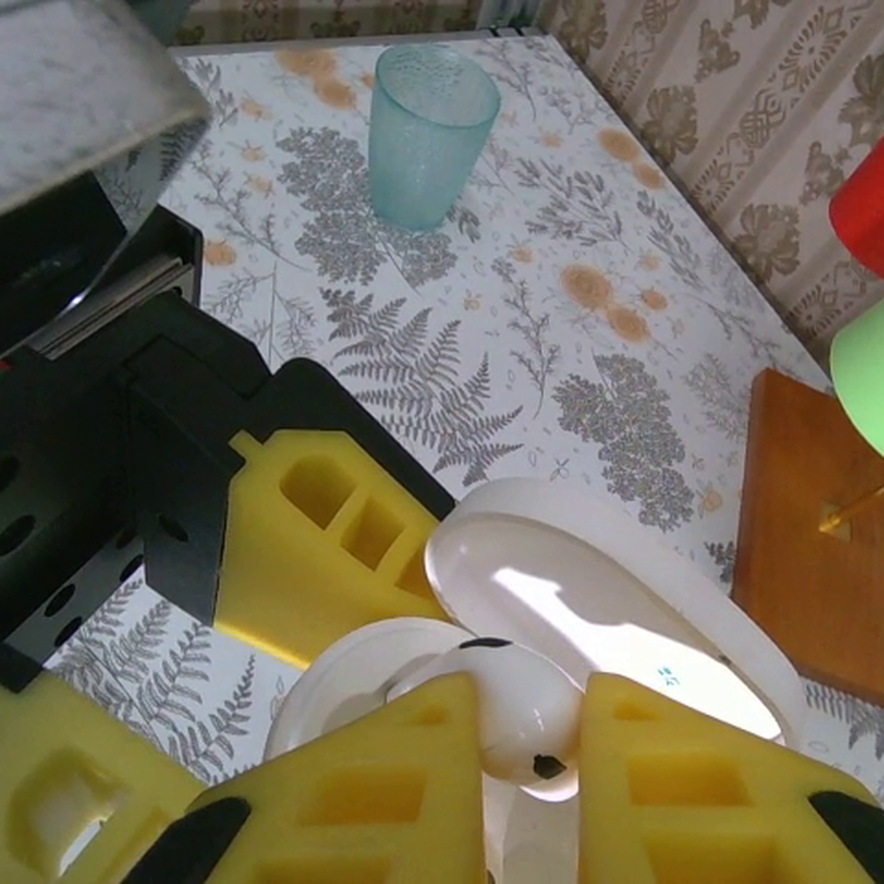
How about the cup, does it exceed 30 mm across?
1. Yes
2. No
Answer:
1.
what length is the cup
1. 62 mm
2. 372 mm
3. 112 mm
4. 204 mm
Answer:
3.
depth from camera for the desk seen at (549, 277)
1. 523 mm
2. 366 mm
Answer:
1.
